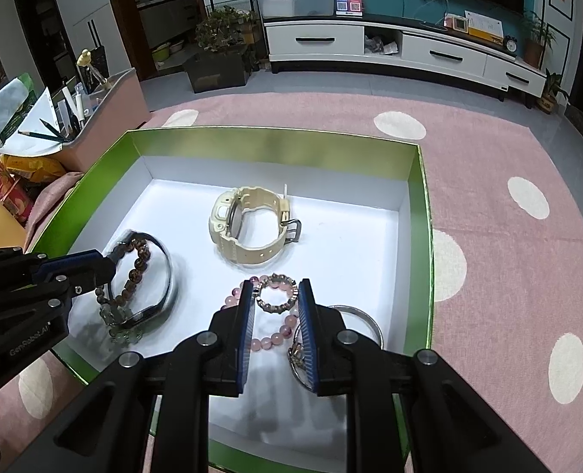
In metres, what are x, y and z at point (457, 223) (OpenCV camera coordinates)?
(0.155, -0.010, 0.210)

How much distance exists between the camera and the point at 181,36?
2.443 meters

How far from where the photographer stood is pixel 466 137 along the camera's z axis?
285 millimetres

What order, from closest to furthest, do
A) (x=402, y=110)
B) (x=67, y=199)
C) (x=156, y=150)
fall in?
(x=67, y=199) < (x=156, y=150) < (x=402, y=110)

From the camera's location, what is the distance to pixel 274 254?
7.72 inches

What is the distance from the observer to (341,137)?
0.581ft

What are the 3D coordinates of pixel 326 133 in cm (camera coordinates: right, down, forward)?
(2.6, -7.4, 17.8)

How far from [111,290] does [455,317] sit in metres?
0.285

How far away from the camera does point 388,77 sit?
4.585ft

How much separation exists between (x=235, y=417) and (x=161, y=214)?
0.200m

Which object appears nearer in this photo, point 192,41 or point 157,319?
point 157,319

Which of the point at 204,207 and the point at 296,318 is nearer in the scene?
the point at 296,318

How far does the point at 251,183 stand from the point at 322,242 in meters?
0.088

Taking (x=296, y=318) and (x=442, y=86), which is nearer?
(x=296, y=318)

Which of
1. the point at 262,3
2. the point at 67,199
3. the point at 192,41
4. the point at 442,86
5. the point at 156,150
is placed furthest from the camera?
the point at 192,41

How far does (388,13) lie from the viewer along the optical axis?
122.2 cm

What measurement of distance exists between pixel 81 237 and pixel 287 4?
5.418ft

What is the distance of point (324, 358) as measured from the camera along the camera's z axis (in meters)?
0.073

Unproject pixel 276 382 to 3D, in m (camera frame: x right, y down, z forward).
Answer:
(-0.008, 0.094, 0.151)

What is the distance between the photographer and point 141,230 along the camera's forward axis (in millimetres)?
234

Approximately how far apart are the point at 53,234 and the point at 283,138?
21.6 cm

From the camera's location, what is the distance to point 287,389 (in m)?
0.148

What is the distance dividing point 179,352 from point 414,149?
18.2 cm
